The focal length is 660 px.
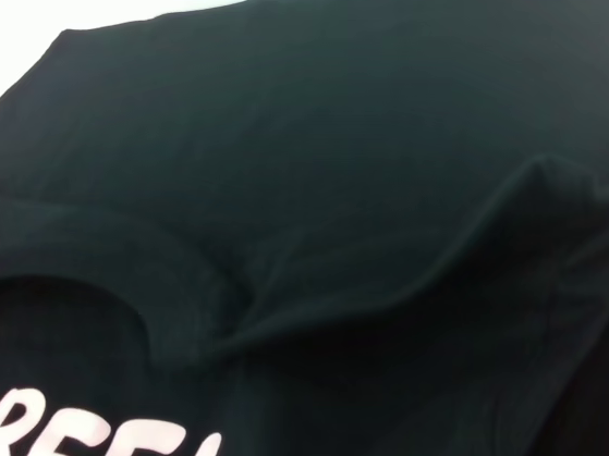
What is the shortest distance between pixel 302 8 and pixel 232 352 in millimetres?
335

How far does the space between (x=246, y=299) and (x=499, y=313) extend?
121 mm

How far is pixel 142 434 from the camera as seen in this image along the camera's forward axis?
0.280 m

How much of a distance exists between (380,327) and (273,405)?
5.4cm

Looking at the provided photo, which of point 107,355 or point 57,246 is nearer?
point 107,355

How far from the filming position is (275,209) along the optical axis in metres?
0.368

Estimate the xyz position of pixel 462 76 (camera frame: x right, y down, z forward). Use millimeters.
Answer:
(95, -91, 396)

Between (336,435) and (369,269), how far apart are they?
0.274ft

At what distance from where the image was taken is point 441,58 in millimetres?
417

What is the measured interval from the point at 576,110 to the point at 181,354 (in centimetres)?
23.4

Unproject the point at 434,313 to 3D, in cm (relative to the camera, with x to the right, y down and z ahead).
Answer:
(5.3, 3.6, 27.1)

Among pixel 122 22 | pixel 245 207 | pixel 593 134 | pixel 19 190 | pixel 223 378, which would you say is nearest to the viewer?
pixel 223 378

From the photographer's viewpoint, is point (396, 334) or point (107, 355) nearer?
point (396, 334)

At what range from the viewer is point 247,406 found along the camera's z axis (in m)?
0.271

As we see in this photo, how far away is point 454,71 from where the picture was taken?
1.320ft

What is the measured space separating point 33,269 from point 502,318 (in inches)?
10.19

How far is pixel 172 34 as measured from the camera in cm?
57.8

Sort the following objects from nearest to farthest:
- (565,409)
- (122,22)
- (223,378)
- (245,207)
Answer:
(565,409) → (223,378) → (245,207) → (122,22)

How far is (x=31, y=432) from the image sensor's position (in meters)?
0.299

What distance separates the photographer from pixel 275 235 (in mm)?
352

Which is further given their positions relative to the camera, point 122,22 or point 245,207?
point 122,22

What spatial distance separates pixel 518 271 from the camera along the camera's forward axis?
0.271 metres

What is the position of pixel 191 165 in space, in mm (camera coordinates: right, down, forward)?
(-73, -40, 426)
